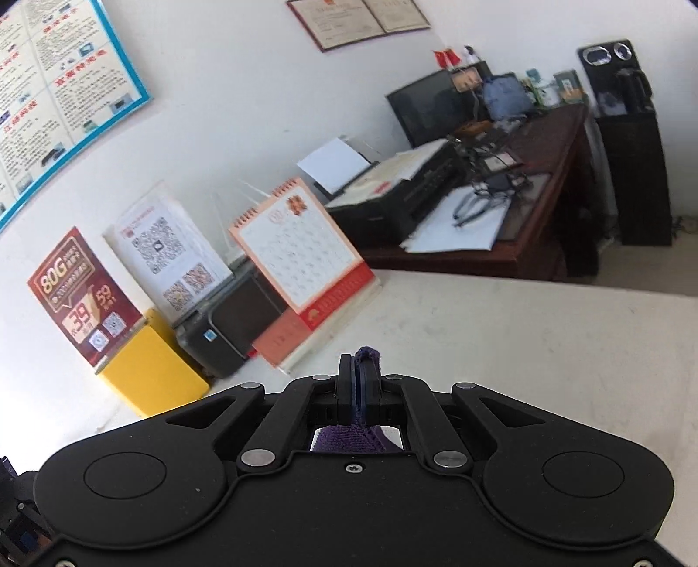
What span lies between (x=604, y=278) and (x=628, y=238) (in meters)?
0.283

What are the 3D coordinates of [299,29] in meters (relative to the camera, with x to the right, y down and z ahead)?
(-0.218, -1.019, 0.982)

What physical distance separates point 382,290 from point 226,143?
70.6cm

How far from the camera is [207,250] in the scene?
733 millimetres

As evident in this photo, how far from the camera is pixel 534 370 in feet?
1.059

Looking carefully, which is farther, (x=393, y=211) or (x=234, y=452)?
(x=393, y=211)

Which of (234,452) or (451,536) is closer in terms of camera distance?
(451,536)

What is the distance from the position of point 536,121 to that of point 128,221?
144.2 centimetres

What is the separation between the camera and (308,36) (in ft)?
3.310

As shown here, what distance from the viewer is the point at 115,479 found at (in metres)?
0.040

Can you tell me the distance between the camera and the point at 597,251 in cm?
130.0

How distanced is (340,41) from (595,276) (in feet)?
5.113

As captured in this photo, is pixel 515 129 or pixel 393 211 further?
pixel 515 129

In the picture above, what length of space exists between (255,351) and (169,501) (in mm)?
738

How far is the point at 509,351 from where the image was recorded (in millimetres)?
365

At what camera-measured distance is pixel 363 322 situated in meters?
0.602

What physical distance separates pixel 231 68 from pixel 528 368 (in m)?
1.179

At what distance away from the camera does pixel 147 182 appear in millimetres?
794

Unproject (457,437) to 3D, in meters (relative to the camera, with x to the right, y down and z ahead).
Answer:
(0.022, 0.033, 0.063)

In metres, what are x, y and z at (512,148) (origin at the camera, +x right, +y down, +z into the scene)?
(0.537, -0.468, 0.940)

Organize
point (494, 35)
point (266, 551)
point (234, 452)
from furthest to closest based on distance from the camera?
point (494, 35) → point (234, 452) → point (266, 551)

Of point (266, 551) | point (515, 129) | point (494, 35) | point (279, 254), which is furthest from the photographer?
point (494, 35)

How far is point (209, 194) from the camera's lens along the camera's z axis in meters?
0.896
